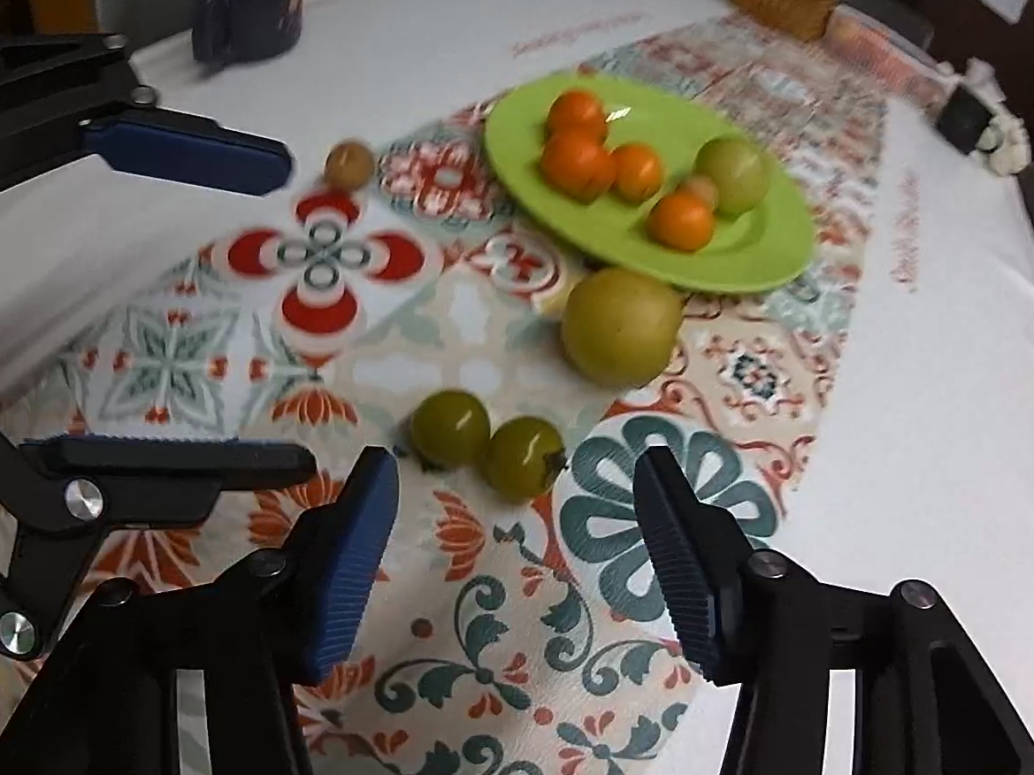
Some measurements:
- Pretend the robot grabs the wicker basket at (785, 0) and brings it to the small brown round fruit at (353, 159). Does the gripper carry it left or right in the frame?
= left
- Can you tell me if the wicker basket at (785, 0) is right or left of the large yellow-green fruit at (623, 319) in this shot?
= right
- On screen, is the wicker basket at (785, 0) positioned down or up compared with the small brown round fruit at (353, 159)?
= up
